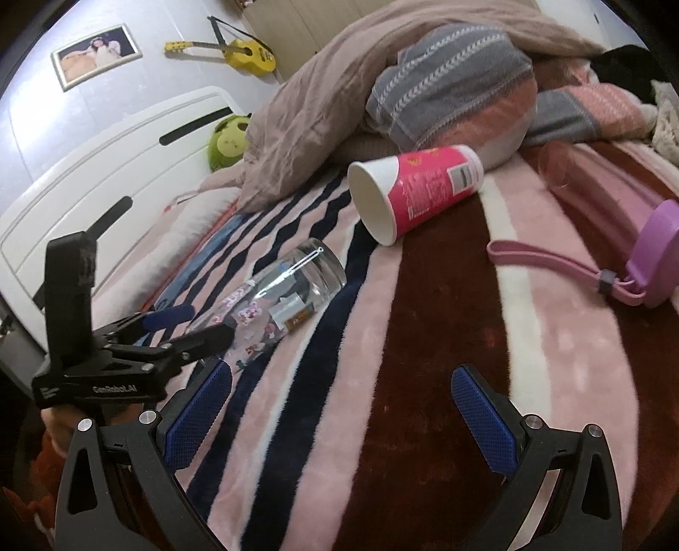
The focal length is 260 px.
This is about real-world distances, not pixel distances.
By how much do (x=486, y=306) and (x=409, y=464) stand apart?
0.335 ft

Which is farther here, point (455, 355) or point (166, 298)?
point (166, 298)

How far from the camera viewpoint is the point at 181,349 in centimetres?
13.5

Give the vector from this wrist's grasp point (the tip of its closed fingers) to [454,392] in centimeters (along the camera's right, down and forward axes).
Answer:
(5.0, 0.9, -2.9)

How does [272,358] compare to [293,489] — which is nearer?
[293,489]

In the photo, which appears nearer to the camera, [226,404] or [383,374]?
[383,374]

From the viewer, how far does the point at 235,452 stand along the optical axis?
152 mm

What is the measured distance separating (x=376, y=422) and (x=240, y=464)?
104mm

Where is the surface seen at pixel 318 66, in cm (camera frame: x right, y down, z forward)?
(-4.4, -48.0, 40.8)

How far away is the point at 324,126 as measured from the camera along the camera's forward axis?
1.322 feet

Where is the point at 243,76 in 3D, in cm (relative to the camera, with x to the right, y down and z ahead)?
(-67.2, -149.3, 128.1)

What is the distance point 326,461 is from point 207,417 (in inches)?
3.03

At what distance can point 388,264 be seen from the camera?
0.215 m

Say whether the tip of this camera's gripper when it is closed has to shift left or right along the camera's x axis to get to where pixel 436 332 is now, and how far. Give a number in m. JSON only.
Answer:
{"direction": "right", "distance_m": 0.058}

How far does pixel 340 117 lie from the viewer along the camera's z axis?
1.272 feet

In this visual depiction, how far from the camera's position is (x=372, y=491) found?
10.0 cm

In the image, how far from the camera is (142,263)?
0.435 meters

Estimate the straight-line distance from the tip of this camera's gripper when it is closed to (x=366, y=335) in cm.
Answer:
4.7

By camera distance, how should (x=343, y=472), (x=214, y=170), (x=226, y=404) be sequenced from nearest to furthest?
(x=343, y=472) < (x=226, y=404) < (x=214, y=170)

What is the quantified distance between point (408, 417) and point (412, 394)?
1.4 centimetres

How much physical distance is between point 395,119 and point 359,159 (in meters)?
0.211

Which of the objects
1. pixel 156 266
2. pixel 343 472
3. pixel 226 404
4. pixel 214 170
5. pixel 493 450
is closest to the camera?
pixel 493 450

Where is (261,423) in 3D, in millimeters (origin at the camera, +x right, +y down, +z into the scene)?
(-55, 96, 162)

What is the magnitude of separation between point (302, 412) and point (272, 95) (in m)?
0.801

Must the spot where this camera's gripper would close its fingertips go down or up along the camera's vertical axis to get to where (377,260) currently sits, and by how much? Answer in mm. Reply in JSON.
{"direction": "up", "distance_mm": 62}

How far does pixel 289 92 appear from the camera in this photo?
1.776 feet

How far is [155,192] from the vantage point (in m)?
0.784
